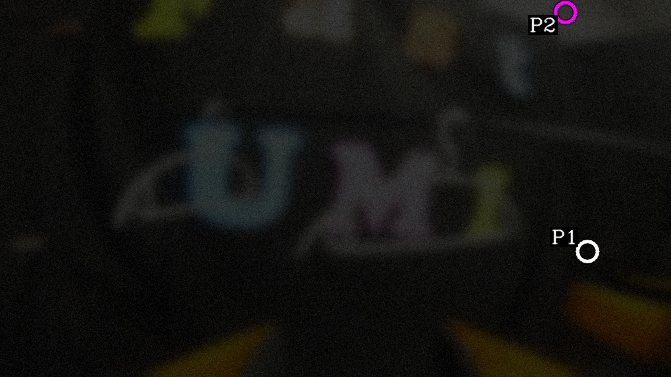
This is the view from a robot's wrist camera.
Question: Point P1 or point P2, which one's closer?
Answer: Point P1.

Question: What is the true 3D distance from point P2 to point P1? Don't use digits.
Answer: One hundred forty-five centimetres.

